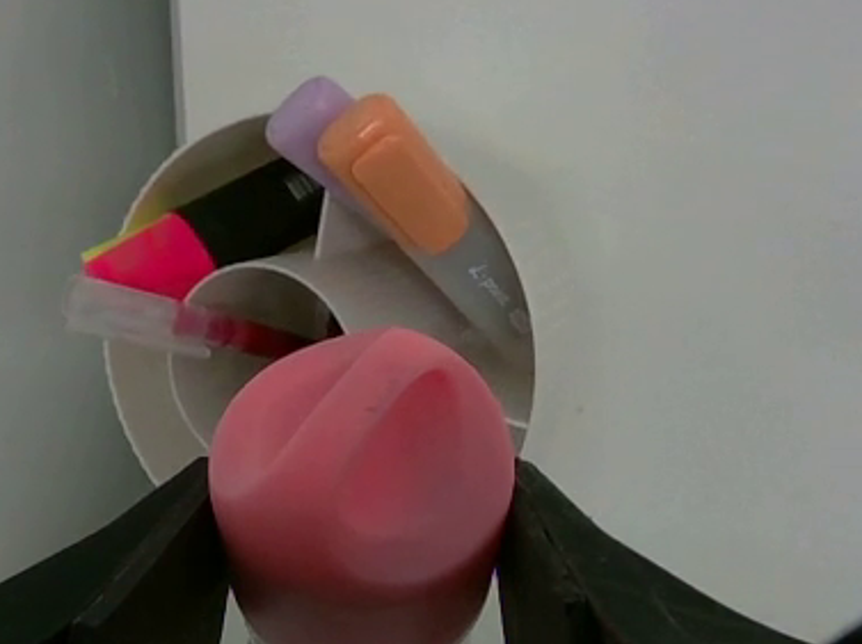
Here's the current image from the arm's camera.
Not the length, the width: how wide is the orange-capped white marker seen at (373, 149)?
Around 2.2 cm
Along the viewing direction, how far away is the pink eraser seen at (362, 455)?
Around 11.0 cm
